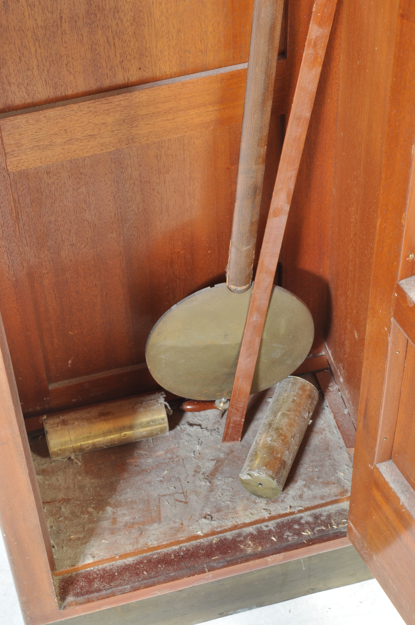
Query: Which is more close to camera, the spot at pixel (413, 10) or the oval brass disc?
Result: Between the spot at pixel (413, 10) and the oval brass disc, the one more in the foreground is the spot at pixel (413, 10).
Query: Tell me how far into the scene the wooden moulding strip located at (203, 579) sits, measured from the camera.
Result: From where the picture was taken, the wooden moulding strip located at (203, 579) is about 1.048m away.
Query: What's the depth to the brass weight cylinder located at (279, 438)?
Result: The depth of the brass weight cylinder located at (279, 438) is 1.106m.
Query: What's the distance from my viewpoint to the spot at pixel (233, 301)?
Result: The z-distance from the camera to the spot at pixel (233, 301) is 1.064m.
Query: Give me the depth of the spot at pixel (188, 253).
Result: From the lens, the spot at pixel (188, 253) is about 1.122m away.
